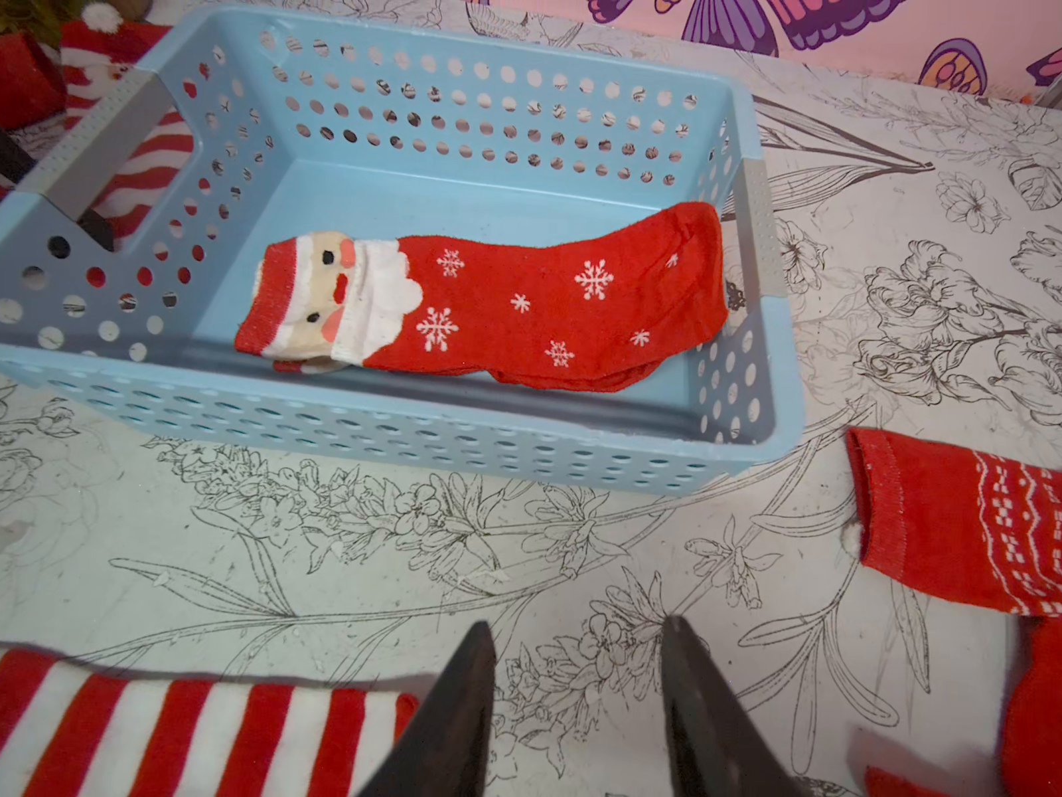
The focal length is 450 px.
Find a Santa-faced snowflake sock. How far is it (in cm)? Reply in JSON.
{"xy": [570, 317], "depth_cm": 24.2}
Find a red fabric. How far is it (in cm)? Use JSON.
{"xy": [995, 532], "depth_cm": 22.3}
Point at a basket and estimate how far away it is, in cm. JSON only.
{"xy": [375, 131], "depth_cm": 28.2}
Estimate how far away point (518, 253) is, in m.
0.254
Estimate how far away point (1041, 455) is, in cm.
25.8
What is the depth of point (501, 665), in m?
0.186
